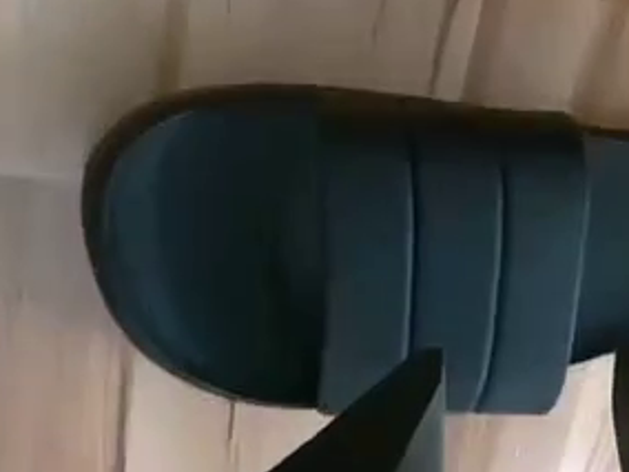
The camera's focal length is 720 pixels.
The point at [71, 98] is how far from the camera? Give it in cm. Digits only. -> 21.4
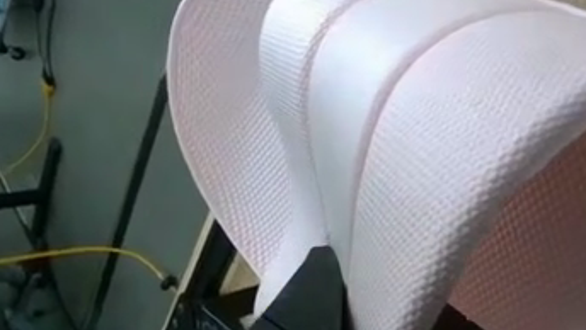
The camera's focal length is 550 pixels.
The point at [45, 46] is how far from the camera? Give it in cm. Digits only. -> 299.1
